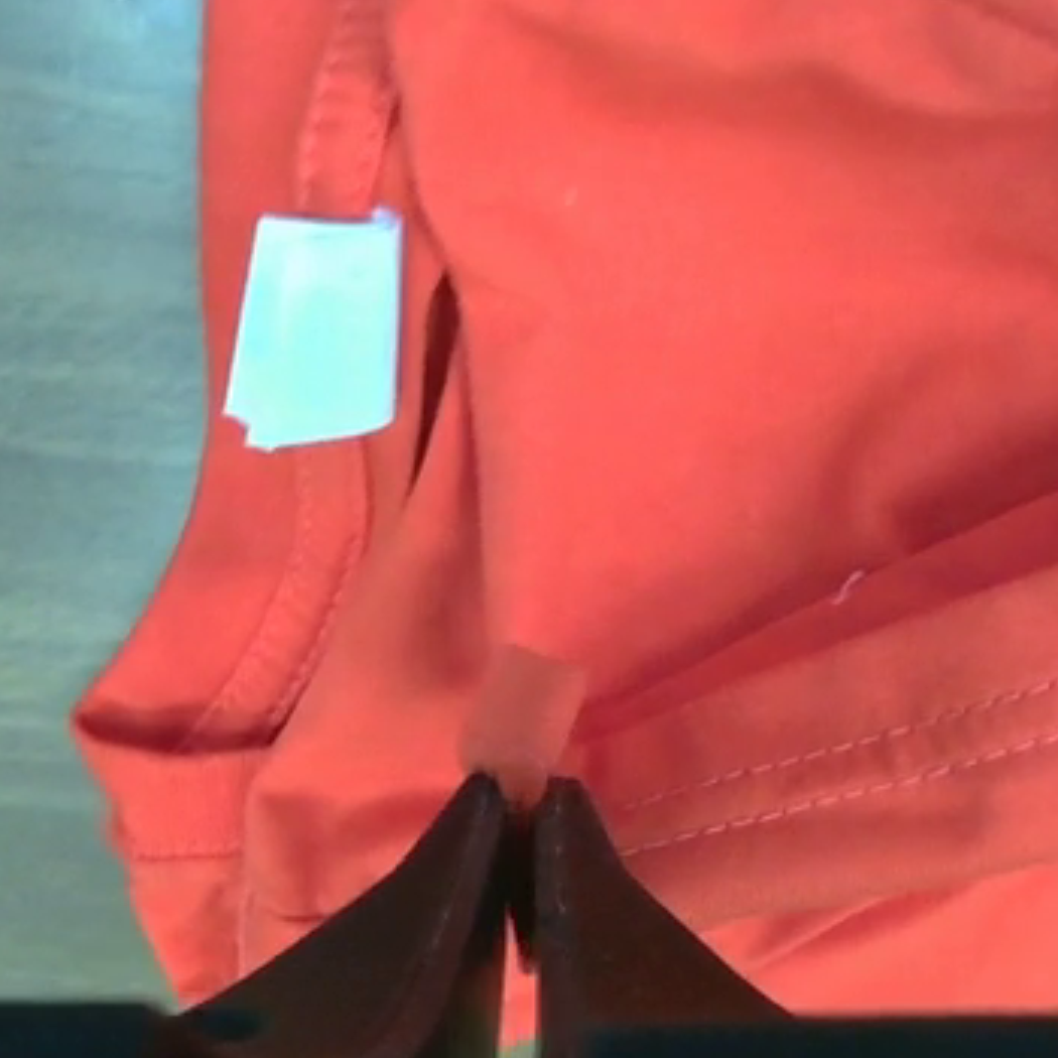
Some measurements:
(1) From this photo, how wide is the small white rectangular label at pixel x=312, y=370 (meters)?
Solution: 0.019 meters.
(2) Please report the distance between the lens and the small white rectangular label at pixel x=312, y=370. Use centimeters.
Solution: 14.7 centimeters.
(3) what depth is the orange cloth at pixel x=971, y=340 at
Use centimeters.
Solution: 16.2 centimeters.
